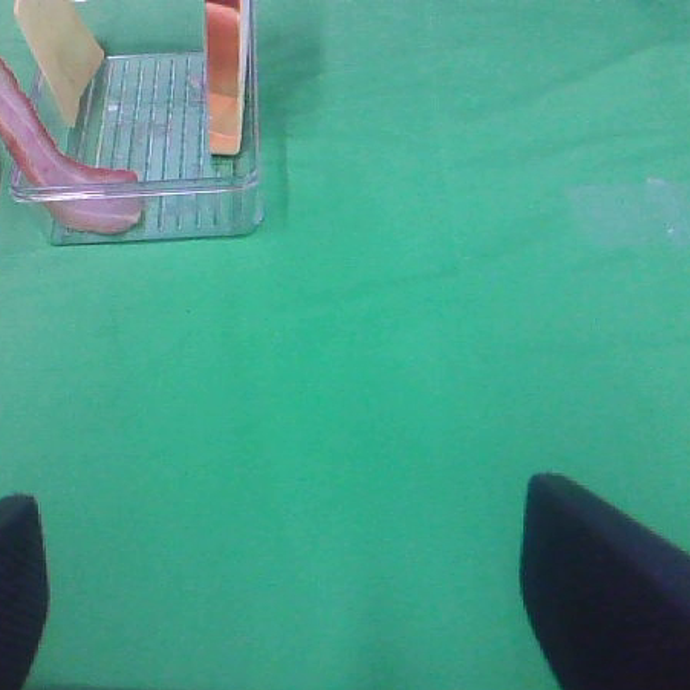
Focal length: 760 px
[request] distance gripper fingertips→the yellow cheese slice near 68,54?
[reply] 17.1 inches
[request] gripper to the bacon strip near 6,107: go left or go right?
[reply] left
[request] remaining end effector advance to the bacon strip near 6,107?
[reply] 12.1 inches
